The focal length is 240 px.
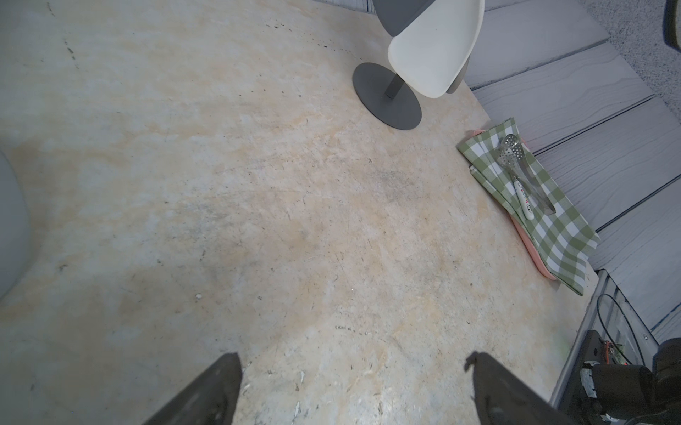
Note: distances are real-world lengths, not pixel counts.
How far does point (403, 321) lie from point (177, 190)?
24.6 cm

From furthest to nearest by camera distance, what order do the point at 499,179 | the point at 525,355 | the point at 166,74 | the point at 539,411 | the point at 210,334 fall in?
the point at 499,179 → the point at 525,355 → the point at 166,74 → the point at 210,334 → the point at 539,411

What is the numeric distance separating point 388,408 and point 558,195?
559 mm

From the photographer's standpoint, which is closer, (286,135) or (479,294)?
(286,135)

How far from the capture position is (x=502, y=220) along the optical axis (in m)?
0.425

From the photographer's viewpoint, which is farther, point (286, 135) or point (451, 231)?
point (451, 231)

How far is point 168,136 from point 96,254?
110 millimetres

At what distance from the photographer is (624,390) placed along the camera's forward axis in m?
0.302

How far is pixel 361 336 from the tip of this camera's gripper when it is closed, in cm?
14.3

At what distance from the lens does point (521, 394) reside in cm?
6.9

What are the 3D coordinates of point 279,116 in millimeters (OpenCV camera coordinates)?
(-83, -123, 286)

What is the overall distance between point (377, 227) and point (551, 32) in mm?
574

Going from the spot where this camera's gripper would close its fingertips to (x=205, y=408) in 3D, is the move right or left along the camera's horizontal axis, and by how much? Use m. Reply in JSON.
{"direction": "left", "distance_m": 0.044}

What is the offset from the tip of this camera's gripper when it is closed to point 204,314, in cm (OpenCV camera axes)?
(-11.0, 1.3, 8.5)

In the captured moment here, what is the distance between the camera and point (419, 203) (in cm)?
34.1

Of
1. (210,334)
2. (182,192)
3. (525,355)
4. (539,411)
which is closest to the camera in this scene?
(539,411)

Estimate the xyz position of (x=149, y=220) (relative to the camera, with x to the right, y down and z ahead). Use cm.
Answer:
(-15.7, -0.4, 18.7)

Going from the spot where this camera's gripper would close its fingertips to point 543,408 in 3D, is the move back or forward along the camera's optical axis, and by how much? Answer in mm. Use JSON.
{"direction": "back", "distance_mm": 31}

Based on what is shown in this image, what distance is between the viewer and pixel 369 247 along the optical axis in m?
0.272

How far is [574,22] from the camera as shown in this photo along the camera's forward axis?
46.5 centimetres

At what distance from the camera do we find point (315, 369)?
20.0 cm

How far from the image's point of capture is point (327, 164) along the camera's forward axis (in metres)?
0.292

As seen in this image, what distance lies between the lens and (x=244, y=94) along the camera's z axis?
0.902 feet

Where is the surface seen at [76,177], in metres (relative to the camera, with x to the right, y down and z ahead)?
(-0.203, -0.034, 0.177)

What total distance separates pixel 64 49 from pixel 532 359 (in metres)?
0.599

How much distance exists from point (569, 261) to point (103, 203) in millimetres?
665

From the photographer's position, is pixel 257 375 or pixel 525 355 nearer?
pixel 257 375
